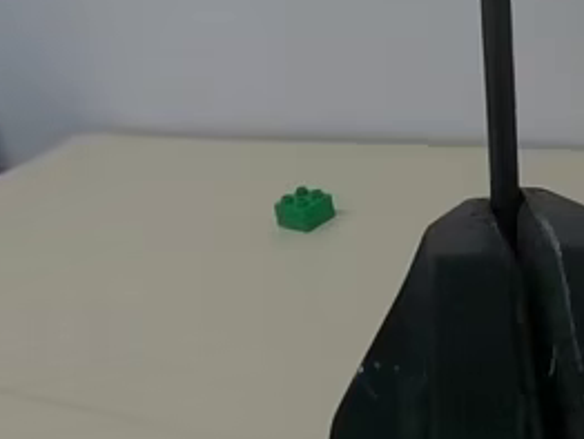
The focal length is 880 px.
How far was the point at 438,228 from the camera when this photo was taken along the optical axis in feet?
0.28

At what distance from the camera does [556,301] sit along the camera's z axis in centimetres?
7.1

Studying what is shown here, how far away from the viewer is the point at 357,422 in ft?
0.22

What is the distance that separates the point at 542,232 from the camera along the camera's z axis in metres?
0.08

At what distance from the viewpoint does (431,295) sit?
0.07 metres
